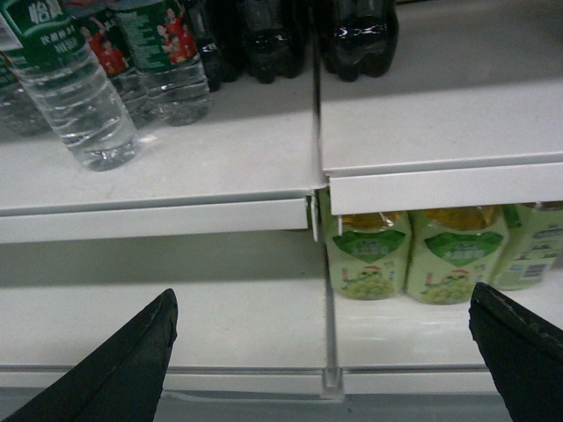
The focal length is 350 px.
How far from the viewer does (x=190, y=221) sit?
303mm

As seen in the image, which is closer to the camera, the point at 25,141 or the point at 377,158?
the point at 377,158

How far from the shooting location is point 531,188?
266 millimetres

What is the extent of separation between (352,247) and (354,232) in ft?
0.078

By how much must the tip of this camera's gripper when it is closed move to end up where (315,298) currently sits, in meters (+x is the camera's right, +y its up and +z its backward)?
(0.028, -0.090, -0.394)

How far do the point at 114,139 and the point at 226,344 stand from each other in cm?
29.4

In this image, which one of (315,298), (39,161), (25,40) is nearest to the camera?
(25,40)

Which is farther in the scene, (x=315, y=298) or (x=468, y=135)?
(x=315, y=298)

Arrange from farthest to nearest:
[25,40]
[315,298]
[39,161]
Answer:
1. [315,298]
2. [39,161]
3. [25,40]

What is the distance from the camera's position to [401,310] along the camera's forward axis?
1.478ft

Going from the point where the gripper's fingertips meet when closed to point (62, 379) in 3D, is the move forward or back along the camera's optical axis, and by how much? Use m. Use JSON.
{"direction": "back", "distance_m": 0.033}

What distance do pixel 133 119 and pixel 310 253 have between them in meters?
0.313

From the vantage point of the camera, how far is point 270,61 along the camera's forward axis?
39.2 centimetres

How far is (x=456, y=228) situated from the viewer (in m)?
0.361

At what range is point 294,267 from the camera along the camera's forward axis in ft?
1.770

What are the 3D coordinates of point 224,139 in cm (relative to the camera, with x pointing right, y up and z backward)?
(-6.4, 7.9, -34.8)

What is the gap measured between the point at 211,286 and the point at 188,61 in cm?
32.7

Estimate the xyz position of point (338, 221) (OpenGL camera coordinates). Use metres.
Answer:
(0.043, -0.002, -0.314)

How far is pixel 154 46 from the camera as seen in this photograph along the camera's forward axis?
314 millimetres

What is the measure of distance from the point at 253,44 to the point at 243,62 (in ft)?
0.144

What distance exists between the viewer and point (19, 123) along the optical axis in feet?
1.305

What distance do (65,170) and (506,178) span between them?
0.396 meters

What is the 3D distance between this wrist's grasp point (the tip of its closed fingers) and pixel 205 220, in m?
0.216

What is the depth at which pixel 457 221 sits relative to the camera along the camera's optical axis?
360mm

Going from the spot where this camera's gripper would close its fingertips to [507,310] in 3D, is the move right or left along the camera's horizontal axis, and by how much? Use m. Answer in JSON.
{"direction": "right", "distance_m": 0.044}

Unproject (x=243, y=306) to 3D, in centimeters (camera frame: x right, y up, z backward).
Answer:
(-6.6, -12.7, -50.7)

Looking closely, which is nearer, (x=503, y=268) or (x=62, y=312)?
(x=503, y=268)
